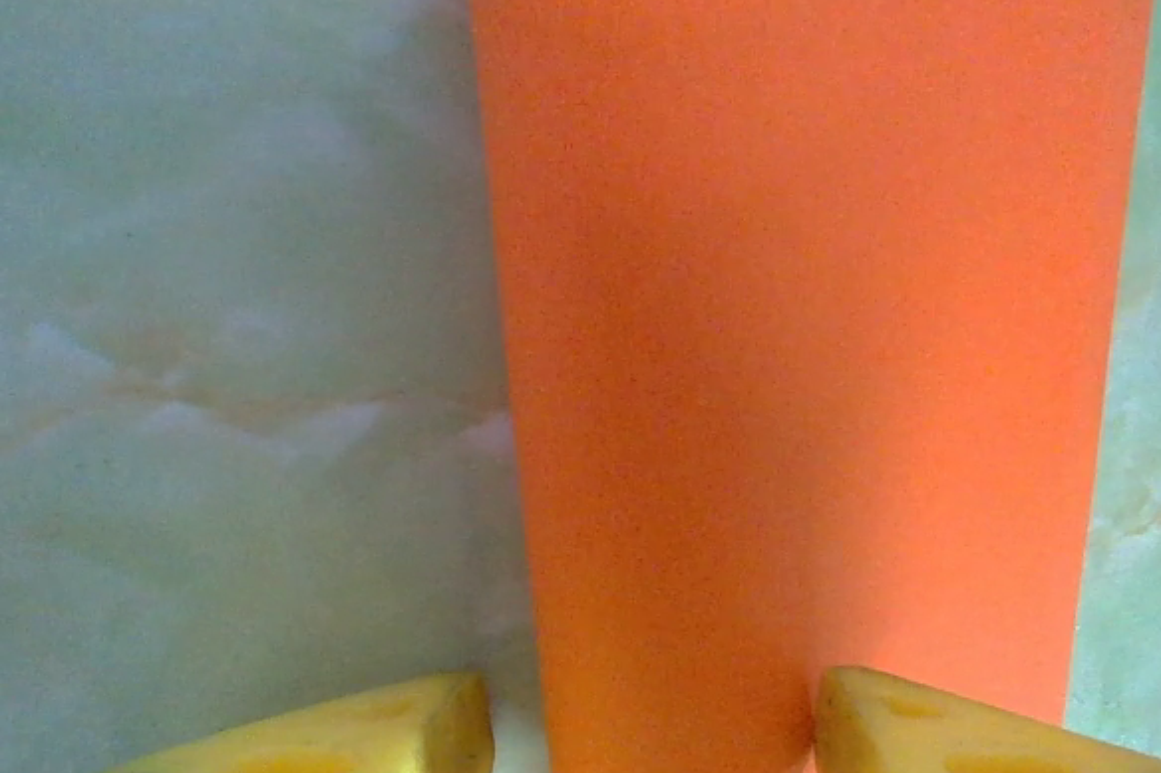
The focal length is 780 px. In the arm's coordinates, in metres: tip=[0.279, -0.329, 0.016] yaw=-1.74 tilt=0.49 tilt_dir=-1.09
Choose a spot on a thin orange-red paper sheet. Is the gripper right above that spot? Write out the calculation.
Thin orange-red paper sheet: at (810, 175)
Spot straight below the gripper: (645, 656)
Error right in the picture ≈ 0.020 m
Error up in the picture ≈ 0.057 m
Picture right, in the arm's axes = (cos(yaw), sin(yaw)) = (cos(-1.74), sin(-1.74)) = (-0.168, -0.986)
Picture up, in the arm's axes = (-sin(yaw), cos(yaw)) = (0.986, -0.168)
Move = error right * picture right + error up * picture up = 0.020 * (-0.168, -0.986) + 0.057 * (0.986, -0.168) = (0.053, -0.029) m
Goal = tip + move = (0.279, -0.329) + (0.053, -0.029) = (0.332, -0.358) m
Length of the move = sqrt(0.053^2 + (-0.029)^2) = 0.060 m
Lined up (within 0.02 m)? 0.060 >= 0.02, so no
